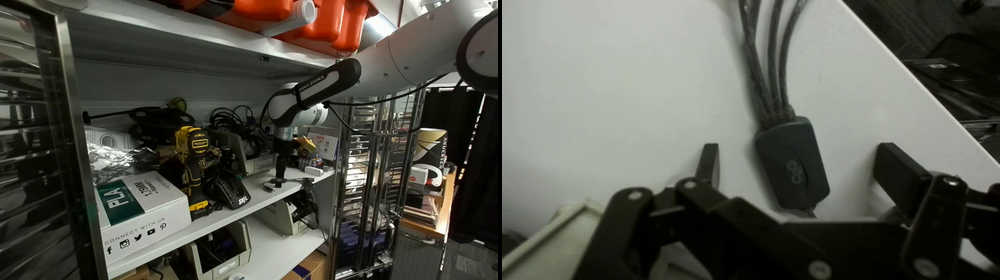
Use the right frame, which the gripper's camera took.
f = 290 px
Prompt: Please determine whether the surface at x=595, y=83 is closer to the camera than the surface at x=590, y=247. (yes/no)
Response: No

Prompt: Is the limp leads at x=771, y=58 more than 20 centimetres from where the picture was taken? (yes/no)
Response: No

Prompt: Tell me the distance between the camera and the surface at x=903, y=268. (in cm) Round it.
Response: 7 centimetres

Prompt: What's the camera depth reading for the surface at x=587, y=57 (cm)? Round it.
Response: 13 centimetres

